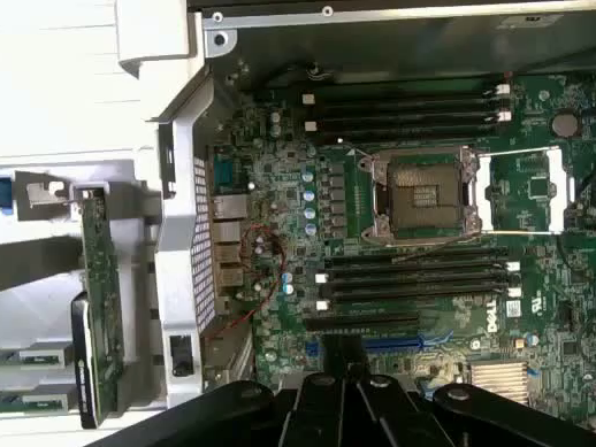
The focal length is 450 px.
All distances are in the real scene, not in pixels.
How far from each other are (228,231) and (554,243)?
0.259 m

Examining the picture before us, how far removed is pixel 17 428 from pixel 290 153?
32.9cm

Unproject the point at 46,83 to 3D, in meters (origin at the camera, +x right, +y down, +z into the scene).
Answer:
(-0.209, -0.117, 0.377)

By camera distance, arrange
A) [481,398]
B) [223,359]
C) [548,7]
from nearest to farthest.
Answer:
[481,398] < [548,7] < [223,359]

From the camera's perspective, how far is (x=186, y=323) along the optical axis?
211mm

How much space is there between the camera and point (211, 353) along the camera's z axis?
24.5 cm

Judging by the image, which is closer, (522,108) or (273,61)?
(273,61)

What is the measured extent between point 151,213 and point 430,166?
0.232 metres

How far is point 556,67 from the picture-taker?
0.338 m

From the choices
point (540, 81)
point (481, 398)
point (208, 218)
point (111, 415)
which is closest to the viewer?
point (481, 398)

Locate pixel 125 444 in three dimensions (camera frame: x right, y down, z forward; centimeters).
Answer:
(-3.2, 4.1, 8.3)

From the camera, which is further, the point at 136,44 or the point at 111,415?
the point at 111,415

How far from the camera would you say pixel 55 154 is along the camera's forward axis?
1.242 feet

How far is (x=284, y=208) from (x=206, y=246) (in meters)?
0.099

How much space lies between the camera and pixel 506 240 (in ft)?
1.183

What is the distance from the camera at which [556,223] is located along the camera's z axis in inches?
12.29

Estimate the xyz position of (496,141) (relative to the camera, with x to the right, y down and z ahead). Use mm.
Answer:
(158, -65, 357)

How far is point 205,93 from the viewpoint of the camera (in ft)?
0.728

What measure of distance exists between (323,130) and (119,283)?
0.205 m

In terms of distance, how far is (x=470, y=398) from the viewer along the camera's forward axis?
103mm

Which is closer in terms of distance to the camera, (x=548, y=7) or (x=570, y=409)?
(x=548, y=7)

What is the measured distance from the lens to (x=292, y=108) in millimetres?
354

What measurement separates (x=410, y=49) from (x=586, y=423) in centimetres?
33.3
